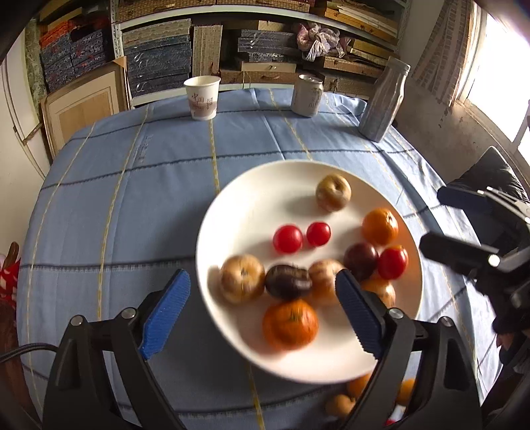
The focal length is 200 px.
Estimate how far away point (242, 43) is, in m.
0.838
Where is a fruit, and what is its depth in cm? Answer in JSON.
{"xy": [290, 324], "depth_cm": 13.5}
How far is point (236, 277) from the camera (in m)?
0.157
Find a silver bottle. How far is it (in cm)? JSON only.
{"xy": [385, 102], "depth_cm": 32.7}
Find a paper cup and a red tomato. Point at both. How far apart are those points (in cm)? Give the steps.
Paper cup: at (201, 88), depth ≈ 30.8 cm
Red tomato: at (288, 239), depth ≈ 19.3 cm
Difference in the image plane ≈ 29.2 cm
Depth difference = 30.8 - 19.3 = 11.5 cm
Straight-line distance = sqrt(difference in the image plane^2 + depth difference^2) = sqrt(29.2^2 + 11.5^2) = 31.4 cm
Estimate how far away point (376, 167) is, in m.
0.340
